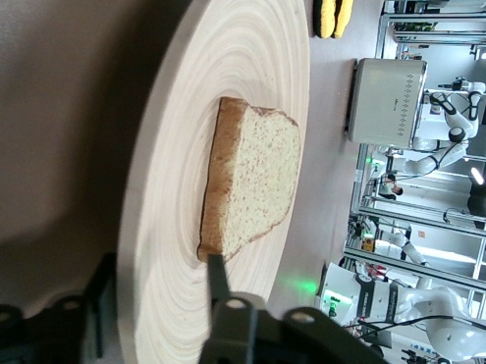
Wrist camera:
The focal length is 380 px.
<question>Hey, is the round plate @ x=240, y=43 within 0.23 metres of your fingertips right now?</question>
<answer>Yes</answer>
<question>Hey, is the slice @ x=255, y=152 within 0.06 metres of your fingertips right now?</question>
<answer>No</answer>
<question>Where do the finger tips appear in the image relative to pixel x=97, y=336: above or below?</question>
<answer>Above</answer>
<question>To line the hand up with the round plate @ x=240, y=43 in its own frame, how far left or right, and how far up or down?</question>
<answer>0.045 metres to the right and 0.123 metres up</answer>
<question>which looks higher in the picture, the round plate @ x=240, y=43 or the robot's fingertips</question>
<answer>The round plate @ x=240, y=43</answer>
